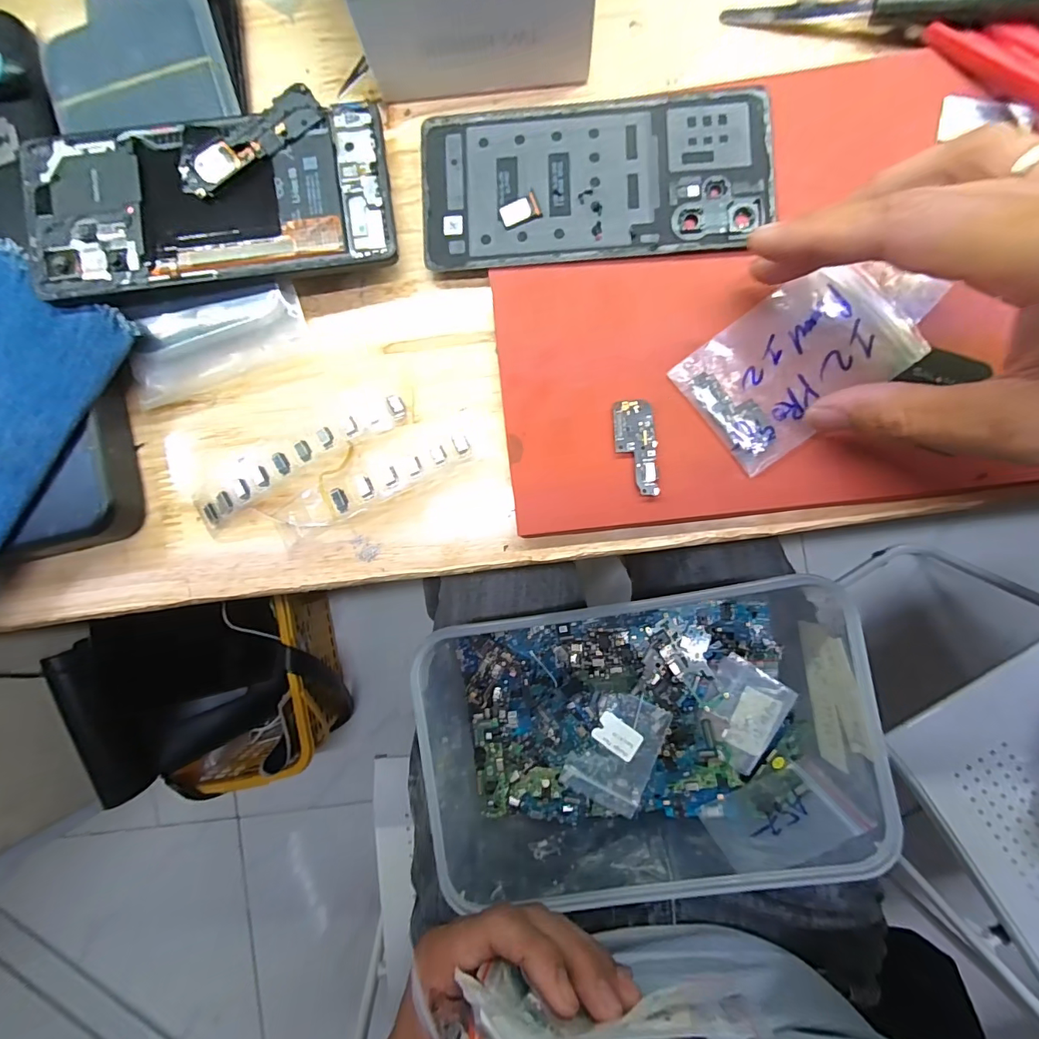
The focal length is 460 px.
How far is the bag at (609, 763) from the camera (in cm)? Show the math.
Edges: (645, 700), (593, 803)
Real size across the line of sight ≈ 7.9 cm
Apparent size = √((645 - 593)² + (803 - 700)²) = 115 px
Distance from the camera = focal length × real size / apparent size = 460 × 7.9 / 115 = 31.6 cm
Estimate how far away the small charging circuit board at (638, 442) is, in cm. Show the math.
Edges: (635, 399), (644, 497)
Real size across the line of sight ≈ 4.4 cm
Apparent size = √((644 - 635)² + (497 - 399)²) = 98 px
Distance from the camera = focal length × real size / apparent size = 460 × 4.4 / 98 = 20.7 cm
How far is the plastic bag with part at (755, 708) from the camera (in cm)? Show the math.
Edges: (788, 687), (733, 770)
Real size across the line of sight ≈ 6.5 cm
Apparent size = √((788 - 733)² + (770 - 687)²) = 100 px
Distance from the camera = focal length × real size / apparent size = 460 × 6.5 / 100 = 29.9 cm
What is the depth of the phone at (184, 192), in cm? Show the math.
Edges: (25, 217), (388, 169)
Real size across the line of sight ≈ 16.1 cm
Apparent size = √((388 - 25)² + (217 - 169)²) = 366 px
Distance from the camera = focal length × real size / apparent size = 460 × 16.1 / 366 = 20.2 cm
